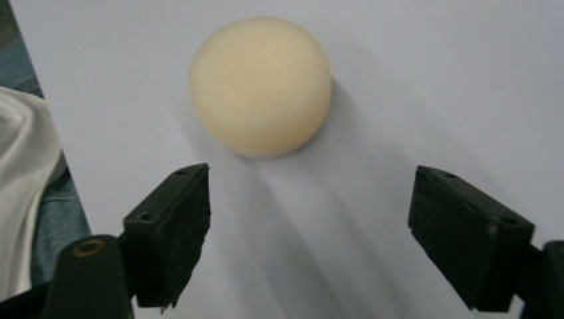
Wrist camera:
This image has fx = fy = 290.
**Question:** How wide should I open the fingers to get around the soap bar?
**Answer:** Roughly 62 millimetres

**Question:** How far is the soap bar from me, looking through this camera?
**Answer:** Roughly 121 millimetres

